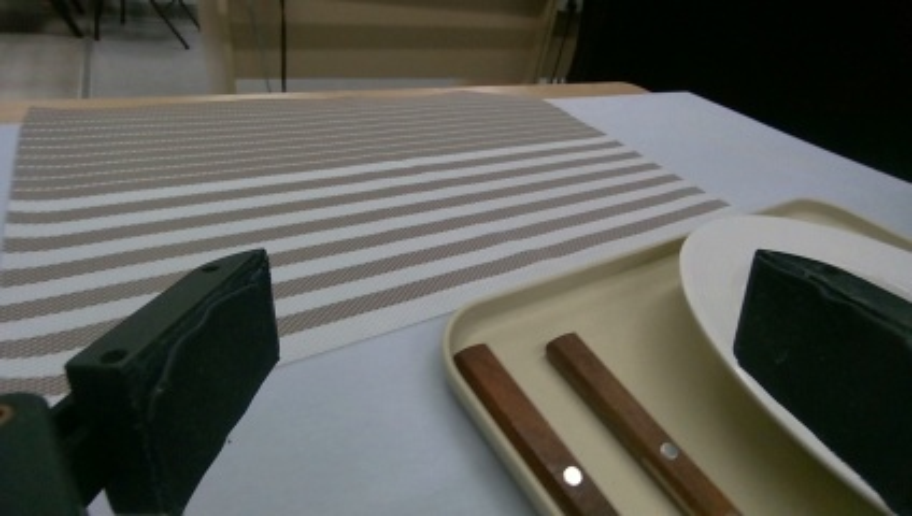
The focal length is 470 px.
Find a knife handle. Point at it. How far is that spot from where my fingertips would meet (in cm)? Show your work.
Where the fingertips would meet: at (497, 266), depth ≈ 11.2 cm
Knife handle: at (708, 495), depth ≈ 15.7 cm
Forward = object depth - fingertip depth = 15.7 - 11.2 = 4.5 cm
Right of the fingertips ≈ 7.6 cm
Down from the fingertips ≈ 7.8 cm
Straight-line distance = √(forward² + right² + down²) = √(4.5² + 7.6² + 7.8²) = 11.8 cm
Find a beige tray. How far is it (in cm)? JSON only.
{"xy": [616, 302], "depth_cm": 24.6}
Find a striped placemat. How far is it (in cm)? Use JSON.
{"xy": [416, 201], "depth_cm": 29.9}
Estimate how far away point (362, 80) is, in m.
1.56
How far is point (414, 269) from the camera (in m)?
0.24
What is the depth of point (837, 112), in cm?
100.1
